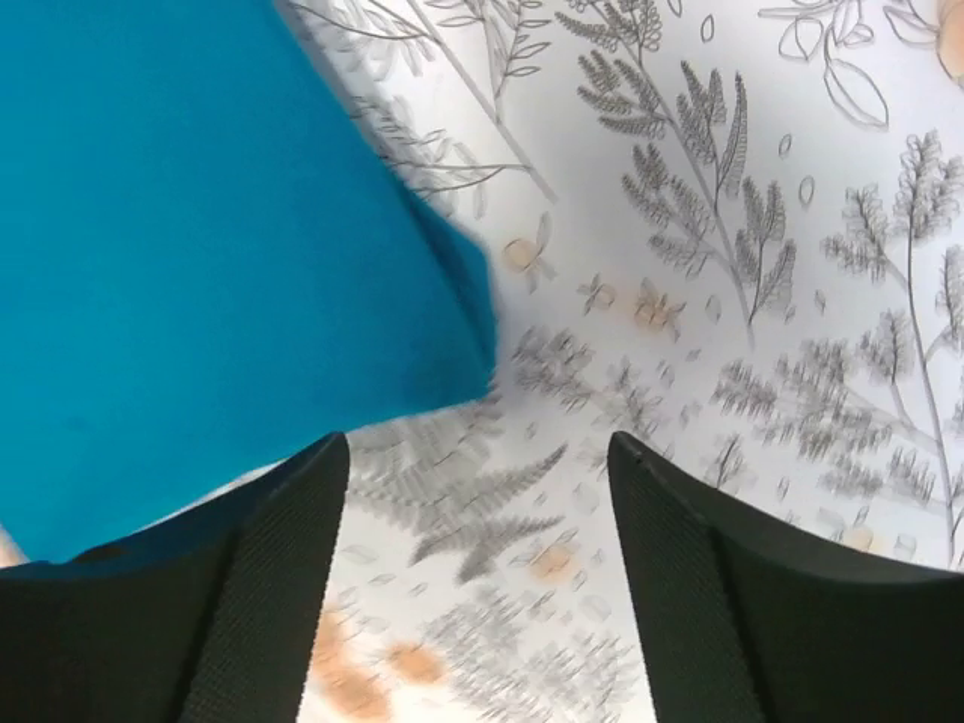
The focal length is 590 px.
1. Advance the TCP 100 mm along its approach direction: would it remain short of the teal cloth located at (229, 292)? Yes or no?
no
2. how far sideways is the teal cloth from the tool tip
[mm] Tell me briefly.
79 mm left, roughly.
